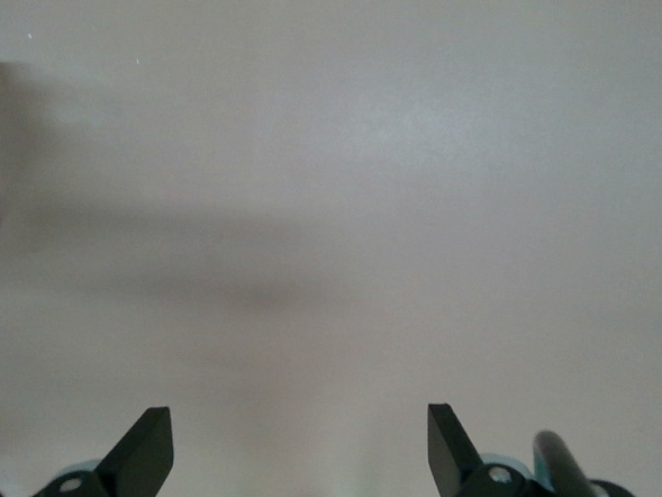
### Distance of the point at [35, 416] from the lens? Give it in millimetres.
646mm.

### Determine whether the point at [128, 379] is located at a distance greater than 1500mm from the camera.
No.

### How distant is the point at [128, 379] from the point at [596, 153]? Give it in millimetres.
718mm.

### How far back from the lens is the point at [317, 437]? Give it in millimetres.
644mm.

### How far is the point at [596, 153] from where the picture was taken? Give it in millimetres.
562mm.

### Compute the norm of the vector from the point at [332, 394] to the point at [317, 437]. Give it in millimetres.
75mm.

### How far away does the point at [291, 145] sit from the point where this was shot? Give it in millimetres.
567mm.

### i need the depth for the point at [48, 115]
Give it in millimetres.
565mm.

